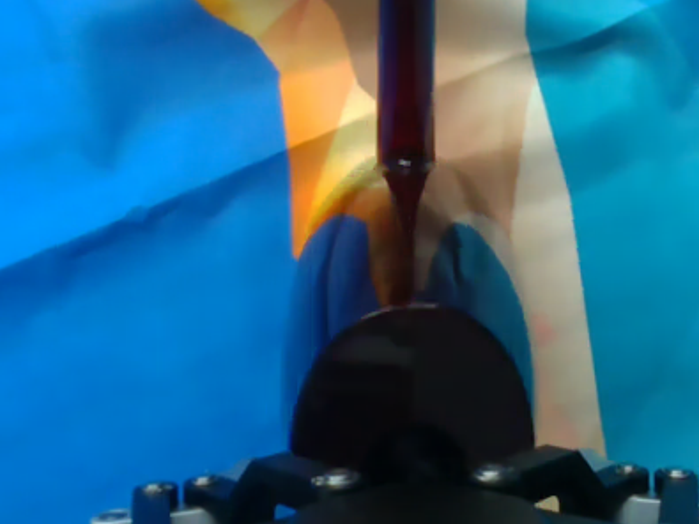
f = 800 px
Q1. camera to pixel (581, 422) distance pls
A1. around 38cm

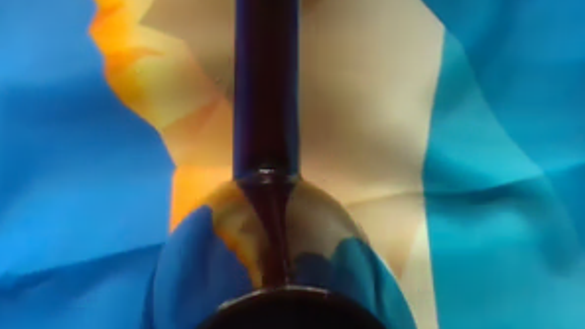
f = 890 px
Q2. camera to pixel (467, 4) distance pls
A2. around 41cm

